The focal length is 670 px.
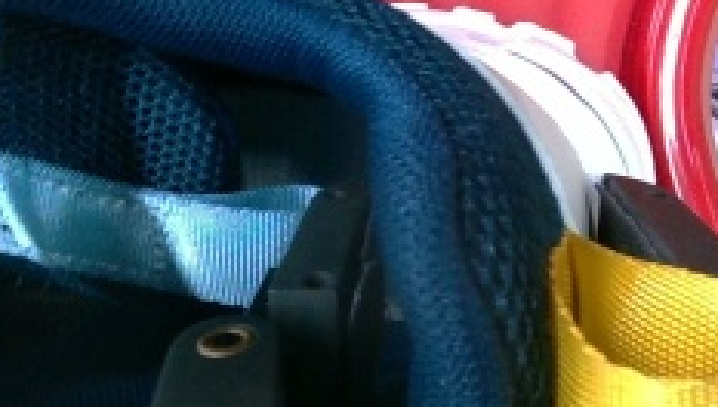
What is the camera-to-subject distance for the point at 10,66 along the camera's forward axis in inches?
3.83

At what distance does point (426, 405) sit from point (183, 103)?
5.6cm

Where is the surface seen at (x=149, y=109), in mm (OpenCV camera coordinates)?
(-30, -14, 99)

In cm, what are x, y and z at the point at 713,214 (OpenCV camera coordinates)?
(8.0, 0.2, 14.3)

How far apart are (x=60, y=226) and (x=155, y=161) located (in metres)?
0.017

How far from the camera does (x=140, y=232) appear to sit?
10.0cm

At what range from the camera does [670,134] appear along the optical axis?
141 millimetres

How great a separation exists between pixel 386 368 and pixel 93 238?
50 millimetres

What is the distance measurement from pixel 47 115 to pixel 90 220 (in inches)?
0.63

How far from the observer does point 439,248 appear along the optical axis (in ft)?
0.243

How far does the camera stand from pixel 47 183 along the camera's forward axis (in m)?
0.101

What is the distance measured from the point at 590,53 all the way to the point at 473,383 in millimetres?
103

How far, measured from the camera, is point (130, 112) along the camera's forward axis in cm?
9.9

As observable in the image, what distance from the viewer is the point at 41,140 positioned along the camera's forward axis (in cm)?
9.9

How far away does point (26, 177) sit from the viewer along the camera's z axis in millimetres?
102

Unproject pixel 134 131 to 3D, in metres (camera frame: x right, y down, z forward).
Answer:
(-0.032, -0.011, 0.100)

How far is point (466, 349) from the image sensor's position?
69 millimetres
